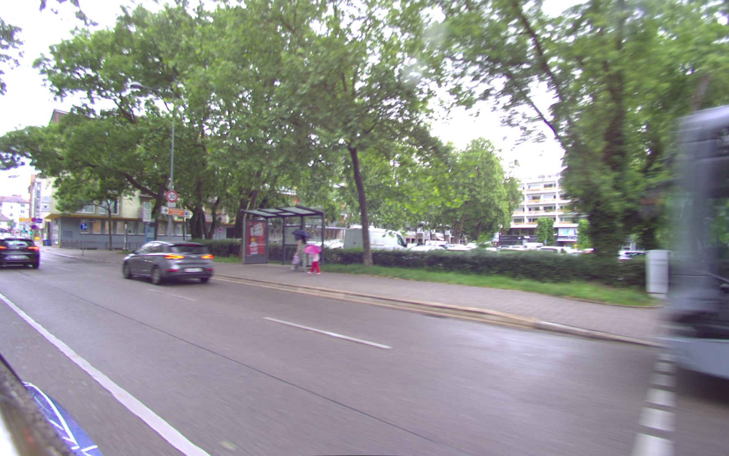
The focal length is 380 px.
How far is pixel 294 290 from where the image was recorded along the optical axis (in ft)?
38.8

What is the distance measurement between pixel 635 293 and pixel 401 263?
9028mm

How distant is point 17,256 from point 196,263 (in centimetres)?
1000

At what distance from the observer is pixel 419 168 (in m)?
18.8

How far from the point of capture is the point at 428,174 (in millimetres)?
17852

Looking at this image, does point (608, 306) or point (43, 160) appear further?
point (43, 160)

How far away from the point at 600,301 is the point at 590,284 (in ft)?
7.75

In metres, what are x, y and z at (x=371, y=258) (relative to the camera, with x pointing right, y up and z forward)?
(0.55, -1.40, 16.92)

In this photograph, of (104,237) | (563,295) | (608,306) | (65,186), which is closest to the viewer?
(608,306)

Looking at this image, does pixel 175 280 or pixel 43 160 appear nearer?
pixel 175 280

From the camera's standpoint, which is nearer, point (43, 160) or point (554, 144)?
point (554, 144)

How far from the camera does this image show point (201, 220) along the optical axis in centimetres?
3362

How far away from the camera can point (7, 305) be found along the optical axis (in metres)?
7.90

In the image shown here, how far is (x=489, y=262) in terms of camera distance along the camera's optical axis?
1449 centimetres

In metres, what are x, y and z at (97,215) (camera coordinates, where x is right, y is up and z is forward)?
(-32.11, 1.38, 46.48)

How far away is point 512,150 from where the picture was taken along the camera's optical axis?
1283cm

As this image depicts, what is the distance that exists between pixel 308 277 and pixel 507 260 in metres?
7.42

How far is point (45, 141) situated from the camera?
28.5 meters

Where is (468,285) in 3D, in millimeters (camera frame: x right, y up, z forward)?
(3388, -1768, 11679)

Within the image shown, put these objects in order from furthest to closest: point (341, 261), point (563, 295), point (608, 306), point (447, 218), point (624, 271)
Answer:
point (447, 218) > point (341, 261) > point (624, 271) > point (563, 295) > point (608, 306)

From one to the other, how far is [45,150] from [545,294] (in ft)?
120

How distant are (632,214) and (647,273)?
180cm

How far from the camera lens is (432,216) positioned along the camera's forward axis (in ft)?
197
